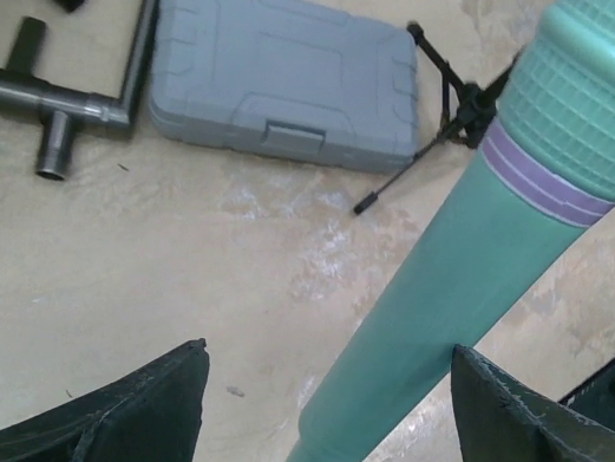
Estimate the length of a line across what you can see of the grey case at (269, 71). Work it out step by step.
Physical size ≈ 19.4 cm
Opposite edges: (155, 54), (417, 95)
Apparent size = √((417 - 155)² + (95 - 54)²) = 265 px
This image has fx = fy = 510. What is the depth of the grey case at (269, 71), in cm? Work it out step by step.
Distance = focal length · physical size / apparent size = 510 · 19.4 / 265 = 37.3 cm
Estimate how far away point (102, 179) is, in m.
0.35
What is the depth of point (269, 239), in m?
0.38
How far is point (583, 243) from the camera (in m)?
0.50
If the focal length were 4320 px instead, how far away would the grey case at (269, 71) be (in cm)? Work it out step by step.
Distance = focal length · physical size / apparent size = 4320 · 19.4 / 265 = 316.3 cm
